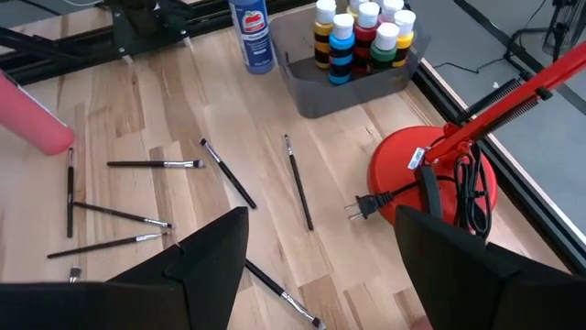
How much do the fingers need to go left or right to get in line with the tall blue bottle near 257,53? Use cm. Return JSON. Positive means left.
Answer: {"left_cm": 7.3}
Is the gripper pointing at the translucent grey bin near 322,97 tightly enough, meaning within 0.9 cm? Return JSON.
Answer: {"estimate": false}
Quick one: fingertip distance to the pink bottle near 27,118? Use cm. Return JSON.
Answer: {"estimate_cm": 44.5}
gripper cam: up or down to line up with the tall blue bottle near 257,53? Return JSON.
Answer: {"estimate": "up"}
